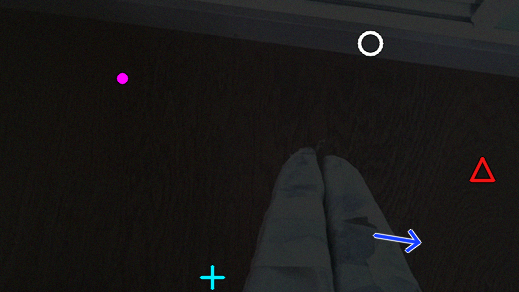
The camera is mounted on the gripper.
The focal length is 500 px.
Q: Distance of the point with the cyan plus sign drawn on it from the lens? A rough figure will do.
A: Around 25 inches.
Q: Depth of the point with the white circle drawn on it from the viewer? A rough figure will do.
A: Around 27 inches.
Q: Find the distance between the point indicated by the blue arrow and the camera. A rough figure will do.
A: Around 25 inches.
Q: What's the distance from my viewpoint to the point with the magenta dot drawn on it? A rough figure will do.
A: Around 28 inches.
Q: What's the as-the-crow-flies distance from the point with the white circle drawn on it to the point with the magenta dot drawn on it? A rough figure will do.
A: Around 14 inches.
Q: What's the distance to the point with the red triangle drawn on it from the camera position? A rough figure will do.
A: Around 26 inches.
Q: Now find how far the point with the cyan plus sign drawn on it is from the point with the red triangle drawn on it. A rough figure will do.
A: Around 16 inches.
